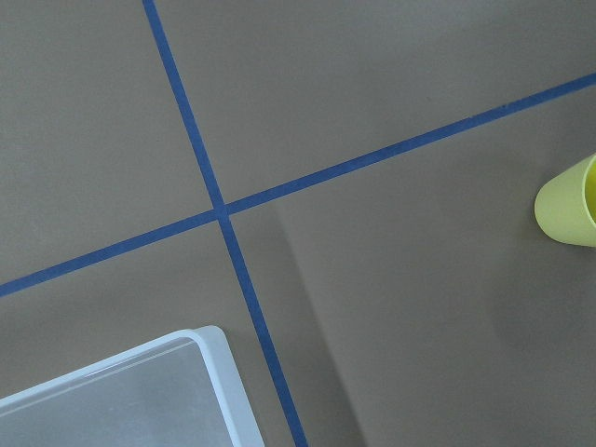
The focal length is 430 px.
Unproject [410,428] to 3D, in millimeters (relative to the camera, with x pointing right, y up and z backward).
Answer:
(92, -167, -356)

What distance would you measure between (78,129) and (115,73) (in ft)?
0.196

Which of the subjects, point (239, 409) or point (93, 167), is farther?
point (93, 167)

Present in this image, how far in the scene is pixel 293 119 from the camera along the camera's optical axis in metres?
0.380

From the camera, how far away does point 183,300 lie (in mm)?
366

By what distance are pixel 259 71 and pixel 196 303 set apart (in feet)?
0.688

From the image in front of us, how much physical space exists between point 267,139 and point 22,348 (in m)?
0.273

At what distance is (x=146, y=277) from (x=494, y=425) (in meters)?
0.315

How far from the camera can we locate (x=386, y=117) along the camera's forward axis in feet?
1.247

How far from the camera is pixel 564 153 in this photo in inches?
14.84

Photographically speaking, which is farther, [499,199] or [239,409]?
[499,199]

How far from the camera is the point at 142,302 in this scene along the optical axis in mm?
366

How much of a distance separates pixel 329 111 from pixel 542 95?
18.9 cm

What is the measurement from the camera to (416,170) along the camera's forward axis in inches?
14.79

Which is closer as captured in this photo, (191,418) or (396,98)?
(191,418)

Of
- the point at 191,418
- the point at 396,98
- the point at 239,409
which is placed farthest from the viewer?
the point at 396,98

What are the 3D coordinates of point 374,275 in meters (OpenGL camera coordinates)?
(0.065, -0.042, -0.367)

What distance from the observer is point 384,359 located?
0.361m

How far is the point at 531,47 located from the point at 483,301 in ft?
0.752

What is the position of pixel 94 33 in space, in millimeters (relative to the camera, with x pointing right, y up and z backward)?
(-183, 173, -388)

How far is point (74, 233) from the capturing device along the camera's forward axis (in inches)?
14.64

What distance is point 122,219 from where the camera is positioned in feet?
1.223

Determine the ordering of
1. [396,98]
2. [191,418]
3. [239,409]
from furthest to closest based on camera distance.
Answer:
1. [396,98]
2. [191,418]
3. [239,409]
